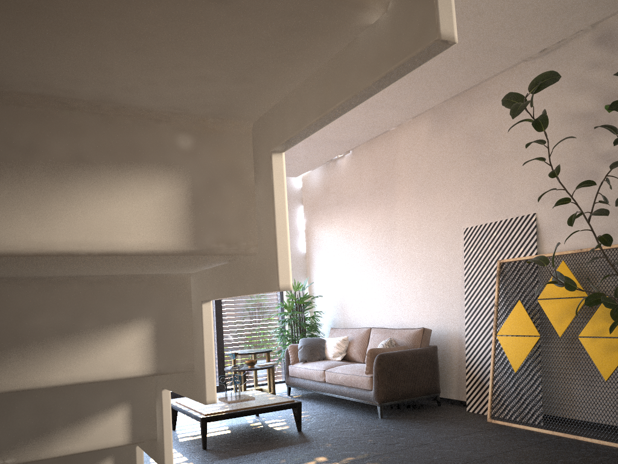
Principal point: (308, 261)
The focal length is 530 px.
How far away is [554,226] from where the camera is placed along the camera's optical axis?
5087 mm

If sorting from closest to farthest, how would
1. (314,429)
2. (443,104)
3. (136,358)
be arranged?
(136,358) → (314,429) → (443,104)

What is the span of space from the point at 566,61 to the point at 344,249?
13.5 ft

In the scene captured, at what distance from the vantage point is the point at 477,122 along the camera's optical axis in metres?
5.91

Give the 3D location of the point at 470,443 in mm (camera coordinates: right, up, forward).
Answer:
(1367, -1542, 4526)

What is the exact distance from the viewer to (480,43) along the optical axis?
183 inches

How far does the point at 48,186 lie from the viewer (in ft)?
1.88

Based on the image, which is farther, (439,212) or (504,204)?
(439,212)

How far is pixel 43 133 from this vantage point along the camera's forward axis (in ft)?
1.89

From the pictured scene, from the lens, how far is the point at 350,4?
43 cm

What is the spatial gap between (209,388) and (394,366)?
16.9ft

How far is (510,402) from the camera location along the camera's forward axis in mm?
5332

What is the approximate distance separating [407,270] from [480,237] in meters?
1.32

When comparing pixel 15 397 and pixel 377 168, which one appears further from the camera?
pixel 377 168

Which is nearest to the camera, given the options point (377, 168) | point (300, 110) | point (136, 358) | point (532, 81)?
point (300, 110)

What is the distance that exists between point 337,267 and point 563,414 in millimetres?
4412

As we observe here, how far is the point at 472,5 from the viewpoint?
404 centimetres

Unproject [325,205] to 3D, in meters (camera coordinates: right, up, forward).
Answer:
(0.27, 0.92, 8.74)

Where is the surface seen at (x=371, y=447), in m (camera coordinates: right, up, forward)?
(0.54, -1.60, 4.61)

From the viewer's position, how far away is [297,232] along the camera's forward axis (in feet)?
30.5

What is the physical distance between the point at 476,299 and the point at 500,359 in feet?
2.28

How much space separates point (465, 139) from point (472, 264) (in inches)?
56.2
